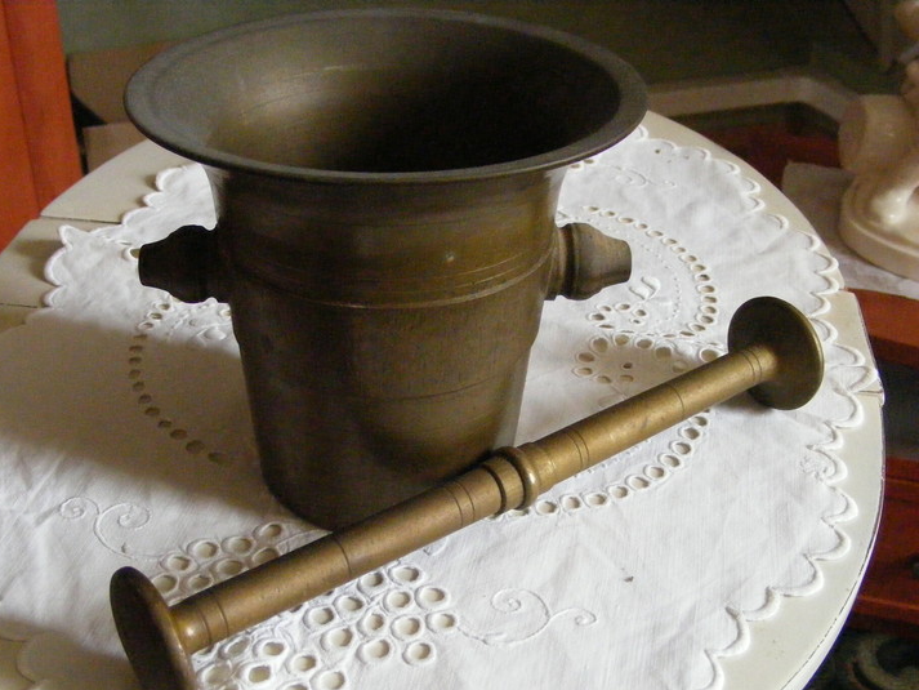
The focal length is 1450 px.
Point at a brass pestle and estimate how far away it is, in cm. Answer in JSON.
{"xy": [455, 503], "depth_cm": 42.9}
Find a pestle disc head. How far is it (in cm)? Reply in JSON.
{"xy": [152, 642], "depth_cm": 38.7}
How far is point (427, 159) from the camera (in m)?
0.48
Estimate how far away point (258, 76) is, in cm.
44.4
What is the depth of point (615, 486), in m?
0.48
